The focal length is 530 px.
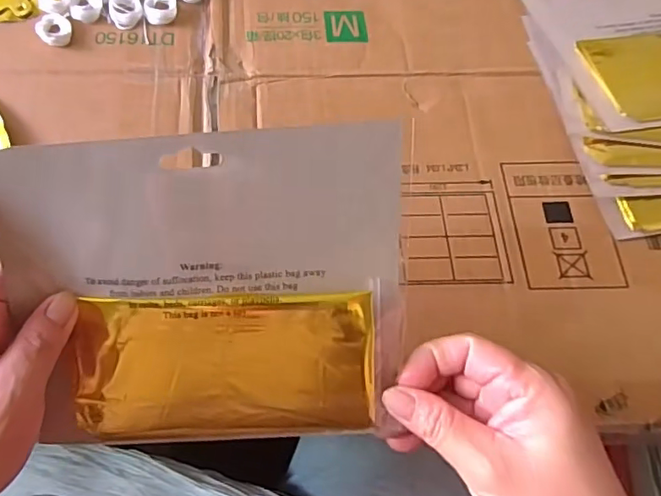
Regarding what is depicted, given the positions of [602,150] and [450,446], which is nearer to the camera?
[450,446]

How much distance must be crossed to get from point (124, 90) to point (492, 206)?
280mm

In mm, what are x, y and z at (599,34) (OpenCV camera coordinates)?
(202, -169, 436)

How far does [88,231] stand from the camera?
237 millimetres

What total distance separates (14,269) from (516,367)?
24.5 cm

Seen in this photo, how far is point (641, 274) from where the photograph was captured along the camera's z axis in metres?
0.401

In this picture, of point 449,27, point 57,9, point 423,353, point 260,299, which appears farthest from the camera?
point 449,27

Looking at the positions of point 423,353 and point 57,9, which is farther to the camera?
point 57,9

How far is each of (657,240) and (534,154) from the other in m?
0.094

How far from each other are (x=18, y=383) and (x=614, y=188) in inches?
15.21

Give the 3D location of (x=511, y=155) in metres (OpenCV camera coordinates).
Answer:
(0.126, -0.071, 0.409)

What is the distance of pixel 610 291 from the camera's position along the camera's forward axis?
39.4 centimetres

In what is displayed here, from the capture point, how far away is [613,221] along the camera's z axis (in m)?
0.406

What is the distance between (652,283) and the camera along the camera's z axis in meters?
0.400

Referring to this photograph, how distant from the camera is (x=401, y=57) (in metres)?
0.419

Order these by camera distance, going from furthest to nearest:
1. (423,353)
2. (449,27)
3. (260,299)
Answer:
(449,27) → (423,353) → (260,299)

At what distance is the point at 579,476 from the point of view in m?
0.260

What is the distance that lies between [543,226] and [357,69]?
0.172m

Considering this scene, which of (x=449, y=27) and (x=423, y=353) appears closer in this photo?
(x=423, y=353)

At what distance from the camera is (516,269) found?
1.271ft

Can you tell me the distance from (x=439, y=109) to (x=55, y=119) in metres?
0.287

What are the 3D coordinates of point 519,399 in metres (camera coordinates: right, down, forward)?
(0.081, 0.065, 0.276)

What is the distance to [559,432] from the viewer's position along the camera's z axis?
26.6 cm
